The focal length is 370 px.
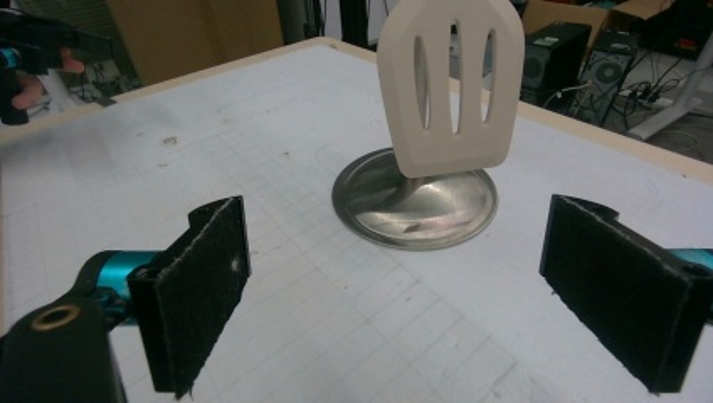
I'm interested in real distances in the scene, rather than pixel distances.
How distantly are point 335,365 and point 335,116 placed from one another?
0.318 m

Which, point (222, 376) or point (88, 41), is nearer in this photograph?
point (222, 376)

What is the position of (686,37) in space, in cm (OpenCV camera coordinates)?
(183.3, -90.6, 202.0)

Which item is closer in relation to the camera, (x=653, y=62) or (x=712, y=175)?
(x=712, y=175)

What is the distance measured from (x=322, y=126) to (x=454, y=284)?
10.34 inches

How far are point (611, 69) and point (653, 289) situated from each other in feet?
5.666

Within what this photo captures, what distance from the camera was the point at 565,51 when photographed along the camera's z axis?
149.8cm

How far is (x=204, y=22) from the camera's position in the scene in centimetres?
172.2

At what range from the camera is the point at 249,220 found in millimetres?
319

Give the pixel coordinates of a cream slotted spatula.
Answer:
[449,89]

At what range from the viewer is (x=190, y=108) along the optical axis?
510 millimetres

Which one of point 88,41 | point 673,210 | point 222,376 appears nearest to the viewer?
point 222,376

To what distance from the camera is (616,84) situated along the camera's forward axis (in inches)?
56.23

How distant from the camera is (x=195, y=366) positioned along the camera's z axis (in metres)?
0.071

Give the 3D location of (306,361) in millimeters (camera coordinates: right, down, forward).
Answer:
(-30, 96, 217)

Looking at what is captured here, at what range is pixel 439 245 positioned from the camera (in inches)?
10.88

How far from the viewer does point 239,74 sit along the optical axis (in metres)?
0.603

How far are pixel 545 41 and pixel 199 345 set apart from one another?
5.765 ft
